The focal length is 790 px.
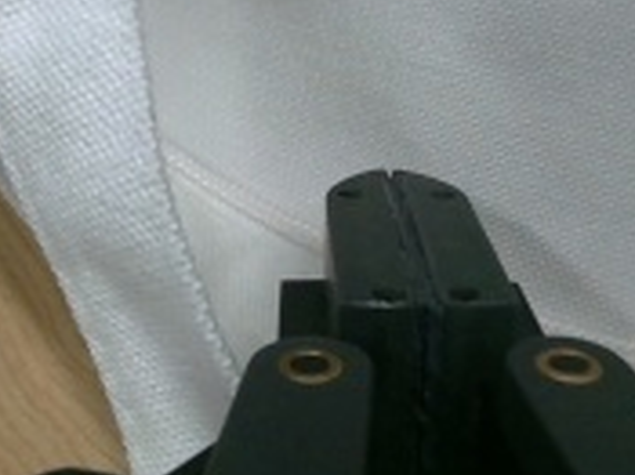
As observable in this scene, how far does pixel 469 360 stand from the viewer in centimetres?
7.9

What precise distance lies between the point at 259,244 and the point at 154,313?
3.7 centimetres

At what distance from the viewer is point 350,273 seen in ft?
0.28

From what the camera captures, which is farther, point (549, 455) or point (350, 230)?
point (350, 230)

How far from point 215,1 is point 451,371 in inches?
3.98

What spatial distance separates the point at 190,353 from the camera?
0.290ft

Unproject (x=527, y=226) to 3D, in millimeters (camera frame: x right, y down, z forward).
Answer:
(32, -2, 121)

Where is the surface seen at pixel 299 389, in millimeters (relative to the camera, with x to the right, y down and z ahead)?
(-2, 13, 69)

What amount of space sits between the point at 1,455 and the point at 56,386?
0.47 inches

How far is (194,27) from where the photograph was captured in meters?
0.15

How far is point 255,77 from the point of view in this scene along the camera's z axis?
0.491 ft

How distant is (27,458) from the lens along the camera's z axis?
115 mm

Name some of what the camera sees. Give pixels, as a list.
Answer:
- woven strap (27,96)

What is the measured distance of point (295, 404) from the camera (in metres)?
0.07

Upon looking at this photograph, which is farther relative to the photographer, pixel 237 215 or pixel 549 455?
pixel 237 215

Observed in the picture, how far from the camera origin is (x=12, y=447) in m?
0.12

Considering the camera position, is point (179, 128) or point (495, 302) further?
point (179, 128)

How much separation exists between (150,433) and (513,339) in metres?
0.04
